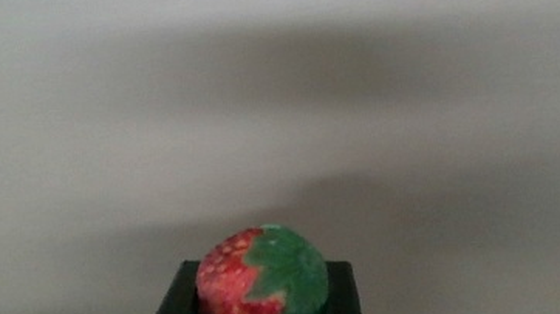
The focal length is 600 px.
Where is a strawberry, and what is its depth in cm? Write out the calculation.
Location: (263, 279)
Edges: (200, 310), (326, 289)
Apparent size = √((326 − 200)² + (310 − 289)²) = 128 px
Physical size ≈ 3.0 cm
Depth = focal length × physical size ÷ apparent size = 600 × 3.0 ÷ 128 = 14.1 cm
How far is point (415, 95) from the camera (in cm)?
20.2
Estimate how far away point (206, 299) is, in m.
0.139
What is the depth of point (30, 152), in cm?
20.3
